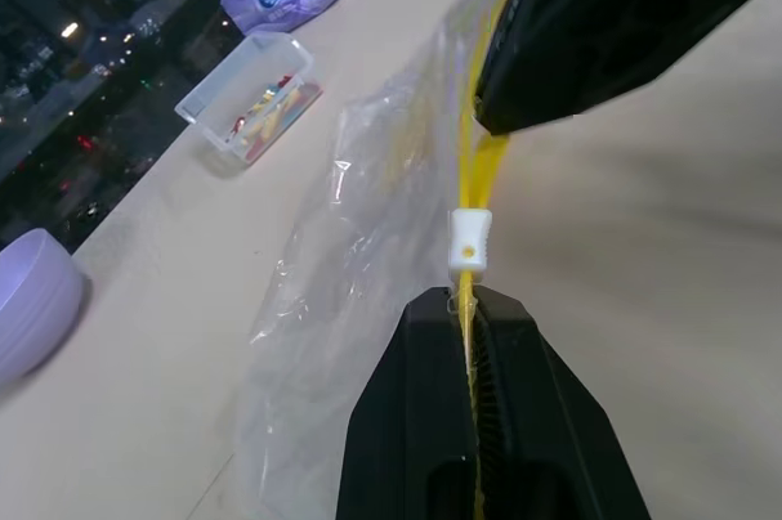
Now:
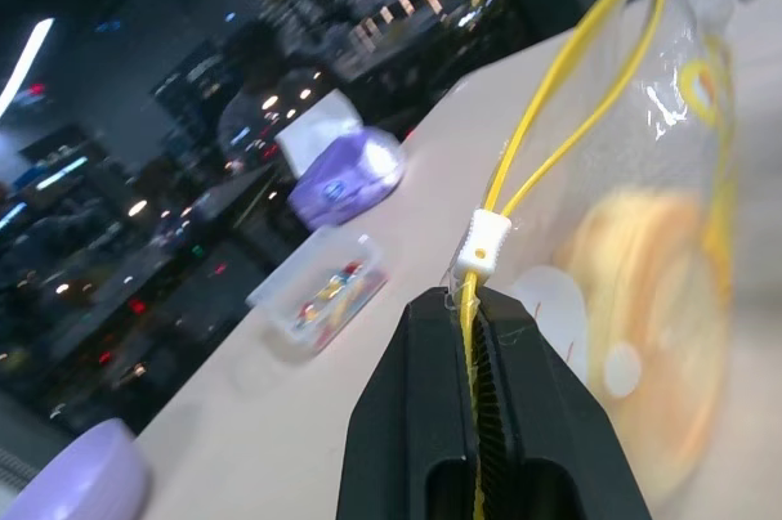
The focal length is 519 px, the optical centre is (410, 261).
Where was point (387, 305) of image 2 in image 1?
[320, 116]
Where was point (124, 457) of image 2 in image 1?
[53, 265]
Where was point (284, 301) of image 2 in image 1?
[215, 115]
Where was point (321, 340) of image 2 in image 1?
[252, 153]
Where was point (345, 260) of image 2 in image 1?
[280, 72]
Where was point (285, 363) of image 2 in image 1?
[217, 178]
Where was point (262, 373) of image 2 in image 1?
[194, 189]
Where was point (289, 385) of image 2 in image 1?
[219, 198]
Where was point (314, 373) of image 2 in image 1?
[245, 186]
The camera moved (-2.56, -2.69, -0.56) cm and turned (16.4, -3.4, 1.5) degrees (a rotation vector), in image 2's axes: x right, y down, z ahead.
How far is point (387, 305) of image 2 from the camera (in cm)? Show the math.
Match in image 1: (320, 116)
Lens distortion: small
Without the rotation = (320, 116) rotated by (-16.4, 3.4, -1.5) degrees = (353, 271)
Disparity in x = 353 − 387 = -34 px
Pixels from centre = 353 − 410 = -57 px
Depth = (focal length × move right − pixels from centre × move ahead) ÷ disparity = (519 × (-2.56) − (-57) × (-0.56)) ÷ (-34) = (-1328.64 − 31.92) ÷ (-34) = -1360.56 ÷ (-34) = 40.0 cm
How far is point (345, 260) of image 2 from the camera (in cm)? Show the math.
Match in image 1: (280, 72)
Lens distortion: small
Without the rotation = (280, 72) rotated by (-16.4, 3.4, -1.5) degrees = (316, 232)
Disparity in x = 316 − 345 = -29 px
Pixels from centre = 316 − 410 = -94 px
Depth = (focal length × move right − pixels from centre × move ahead) ÷ disparity = (519 × (-2.56) − (-94) × (-0.56)) ÷ (-29) = (-1328.64 − 52.64) ÷ (-29) = -1381.28 ÷ (-29) = 47.6 cm
